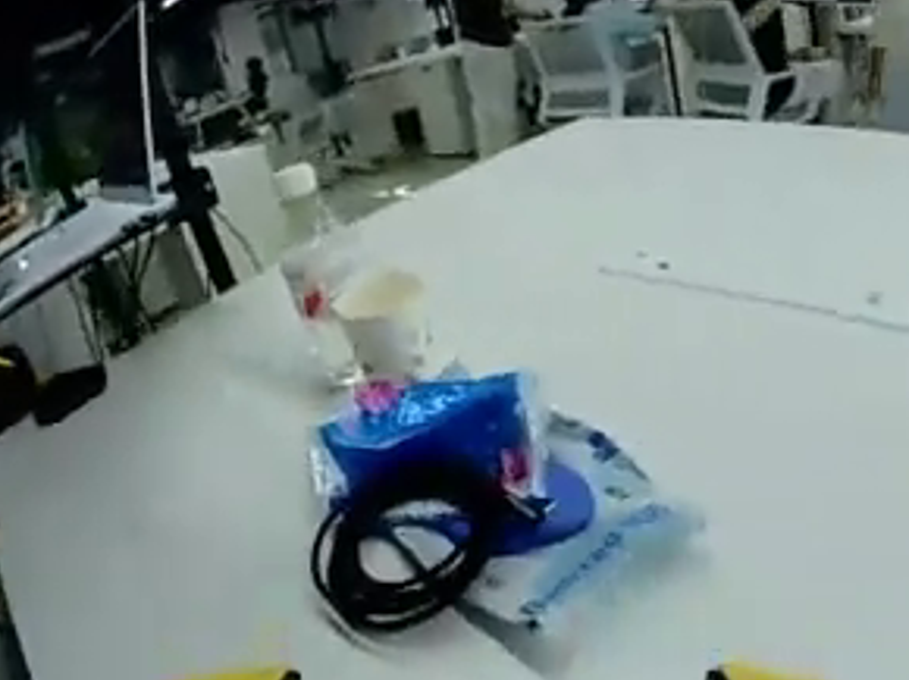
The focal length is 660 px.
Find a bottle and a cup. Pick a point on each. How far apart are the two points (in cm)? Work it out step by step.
Bottle: at (318, 258), depth ≈ 47.2 cm
Cup: at (380, 305), depth ≈ 47.9 cm
Difference across the image ≈ 5.9 cm
Depth difference = 47.9 − 47.2 = 0.7 cm
Total distance = √(difference across the image² + depth difference²) = √(5.9² + 0.7²) = 5.9 cm
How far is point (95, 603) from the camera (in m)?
0.366
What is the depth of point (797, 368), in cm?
41.8
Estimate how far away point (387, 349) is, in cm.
45.4
